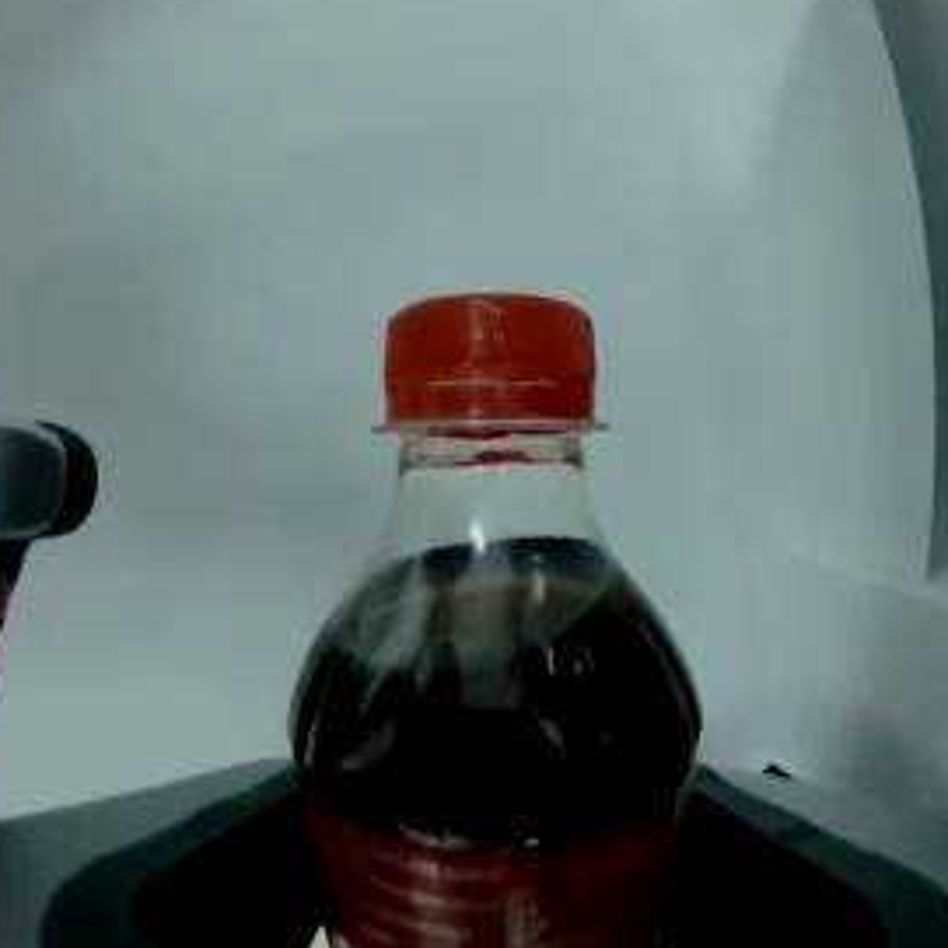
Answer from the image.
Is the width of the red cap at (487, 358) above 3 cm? No
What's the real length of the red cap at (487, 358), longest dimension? Around 2.7 cm, longest side.
